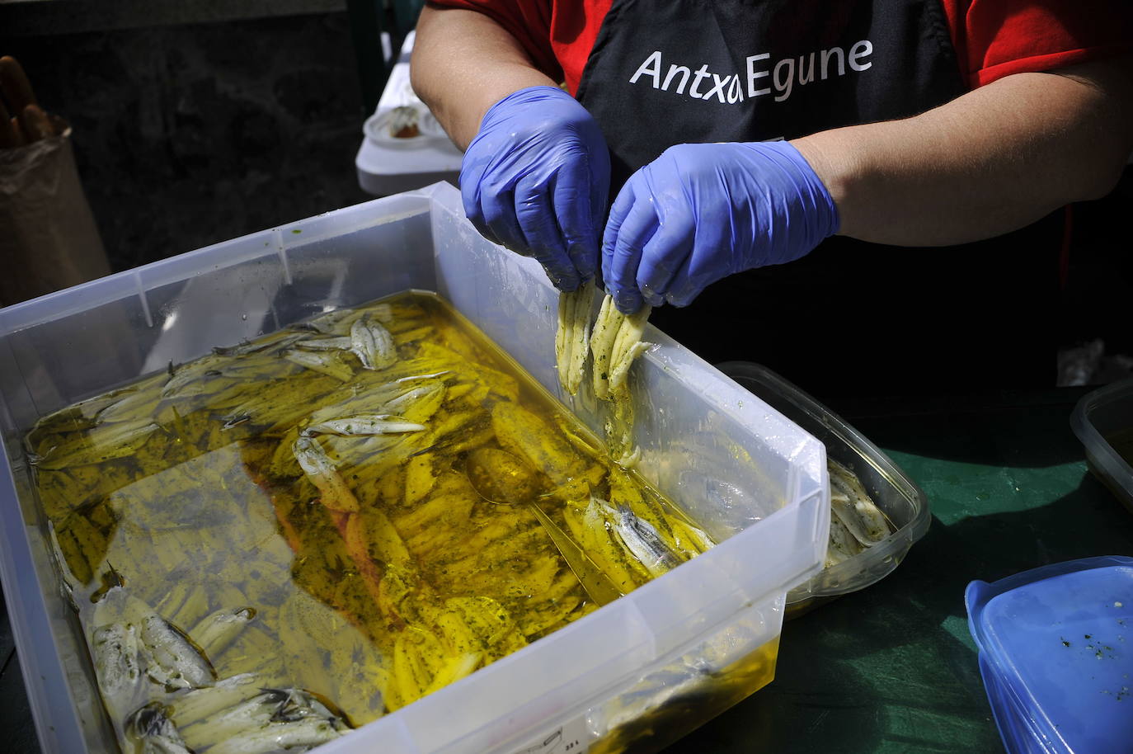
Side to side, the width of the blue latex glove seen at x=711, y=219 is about 8.6 cm.
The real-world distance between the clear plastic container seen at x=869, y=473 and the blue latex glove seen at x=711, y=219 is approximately 21.0 cm.
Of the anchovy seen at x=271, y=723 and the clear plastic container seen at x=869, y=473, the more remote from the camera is the clear plastic container.
